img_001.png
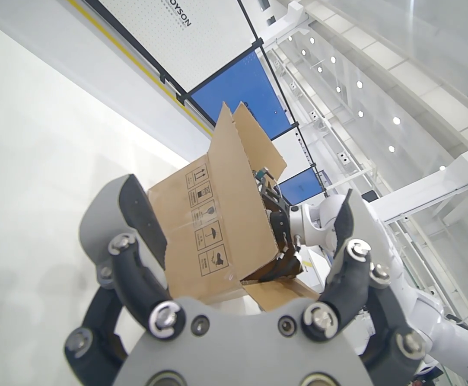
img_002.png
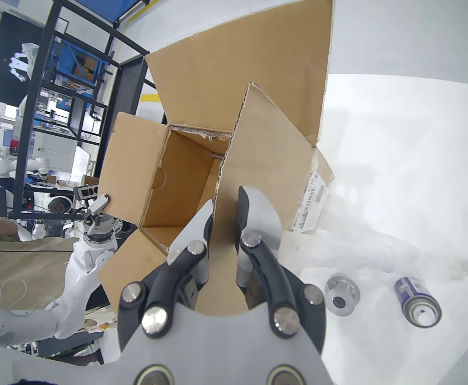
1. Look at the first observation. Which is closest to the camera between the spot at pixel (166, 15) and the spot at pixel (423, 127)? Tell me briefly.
I'd say the spot at pixel (166, 15).
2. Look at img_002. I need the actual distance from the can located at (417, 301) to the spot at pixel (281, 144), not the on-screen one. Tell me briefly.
0.28m or so.
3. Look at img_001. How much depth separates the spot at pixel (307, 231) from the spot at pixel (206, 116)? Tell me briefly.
Looks like 2.49m.
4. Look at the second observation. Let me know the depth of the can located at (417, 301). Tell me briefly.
The depth is 0.21m.
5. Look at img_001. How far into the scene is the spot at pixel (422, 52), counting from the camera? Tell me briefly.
It's roughly 3.85m from the lens.
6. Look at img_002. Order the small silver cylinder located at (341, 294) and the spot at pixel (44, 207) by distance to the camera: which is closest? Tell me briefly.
Looks like the small silver cylinder located at (341, 294).
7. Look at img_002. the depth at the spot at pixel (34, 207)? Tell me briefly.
1.32m from the camera.
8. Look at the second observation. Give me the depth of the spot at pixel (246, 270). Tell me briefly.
It's about 0.08m away.
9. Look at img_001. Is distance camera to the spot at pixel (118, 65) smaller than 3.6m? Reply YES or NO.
YES.
